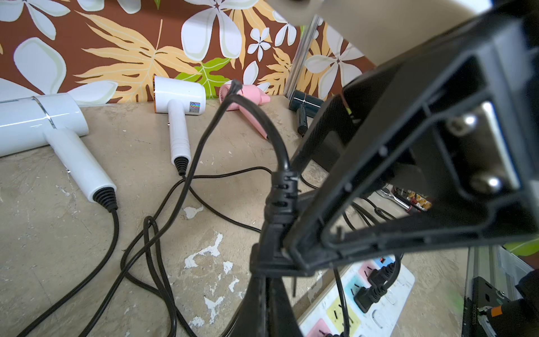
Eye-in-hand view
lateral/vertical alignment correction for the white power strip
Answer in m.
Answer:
0.062 m right, 0.160 m down
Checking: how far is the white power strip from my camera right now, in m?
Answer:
Approx. 0.217 m
